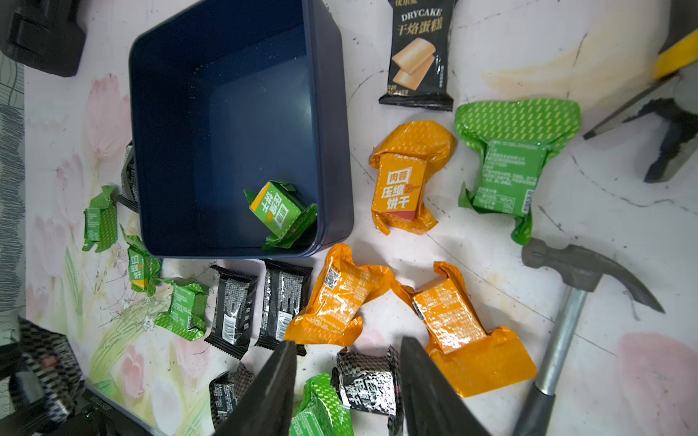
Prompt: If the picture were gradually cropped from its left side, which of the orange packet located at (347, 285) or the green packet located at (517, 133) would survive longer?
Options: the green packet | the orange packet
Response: the green packet

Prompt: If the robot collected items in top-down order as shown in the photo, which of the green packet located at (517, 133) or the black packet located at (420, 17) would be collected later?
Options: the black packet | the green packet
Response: the green packet

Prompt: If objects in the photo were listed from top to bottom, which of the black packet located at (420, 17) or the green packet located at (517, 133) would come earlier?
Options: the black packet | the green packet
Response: the black packet

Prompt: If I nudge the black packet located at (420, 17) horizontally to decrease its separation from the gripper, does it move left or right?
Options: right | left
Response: left

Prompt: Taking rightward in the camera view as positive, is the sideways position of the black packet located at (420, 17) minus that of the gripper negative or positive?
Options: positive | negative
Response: positive

